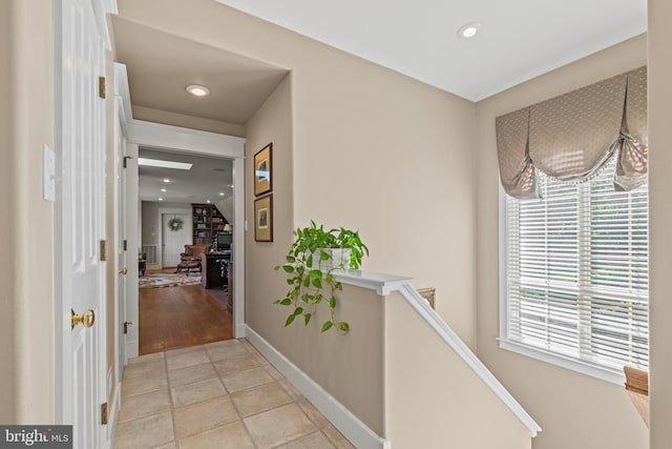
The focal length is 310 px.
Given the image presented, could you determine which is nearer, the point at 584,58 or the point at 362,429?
the point at 362,429

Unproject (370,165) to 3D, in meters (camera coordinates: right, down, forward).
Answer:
(0.30, -0.52, 2.72)

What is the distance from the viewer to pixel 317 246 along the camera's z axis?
1.92 meters

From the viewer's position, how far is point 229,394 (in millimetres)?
2086

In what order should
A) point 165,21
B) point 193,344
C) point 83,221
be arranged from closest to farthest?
point 83,221 → point 165,21 → point 193,344

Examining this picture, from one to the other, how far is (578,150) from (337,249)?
2.38m

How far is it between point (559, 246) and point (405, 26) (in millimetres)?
2430

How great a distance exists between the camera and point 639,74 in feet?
7.71

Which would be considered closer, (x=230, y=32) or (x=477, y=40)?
(x=230, y=32)

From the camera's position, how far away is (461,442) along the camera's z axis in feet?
5.84

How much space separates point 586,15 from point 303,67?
6.88 ft

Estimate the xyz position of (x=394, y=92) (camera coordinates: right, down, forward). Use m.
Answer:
(0.55, -1.26, 2.91)

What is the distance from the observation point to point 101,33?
150 centimetres

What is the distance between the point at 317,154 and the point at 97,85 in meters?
1.40

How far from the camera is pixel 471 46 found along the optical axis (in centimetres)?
257

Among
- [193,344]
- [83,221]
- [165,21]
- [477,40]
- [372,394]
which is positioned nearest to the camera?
[83,221]

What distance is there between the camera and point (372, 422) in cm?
158

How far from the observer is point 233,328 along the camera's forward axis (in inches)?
131

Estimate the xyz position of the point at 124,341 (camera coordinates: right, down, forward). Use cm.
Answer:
(-176, 97, 254)

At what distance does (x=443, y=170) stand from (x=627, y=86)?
153 centimetres

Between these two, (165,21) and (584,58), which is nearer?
(165,21)

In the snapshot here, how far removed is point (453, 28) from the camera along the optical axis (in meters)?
2.35

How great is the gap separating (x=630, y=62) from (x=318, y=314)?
3102 millimetres
